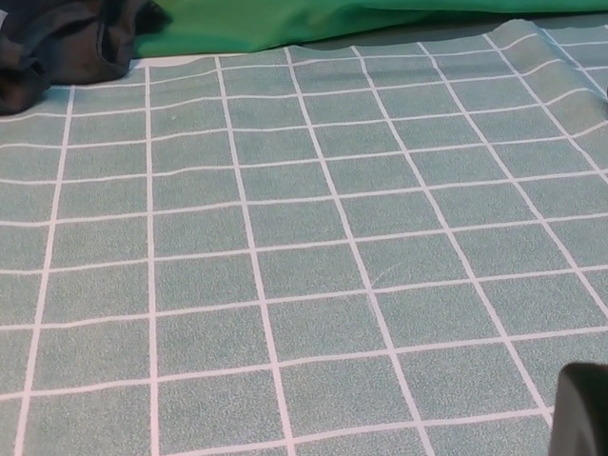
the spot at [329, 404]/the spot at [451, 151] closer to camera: spot at [329, 404]
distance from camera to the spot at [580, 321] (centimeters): 35.1
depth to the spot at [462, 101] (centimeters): 50.8
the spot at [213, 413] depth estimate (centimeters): 31.2
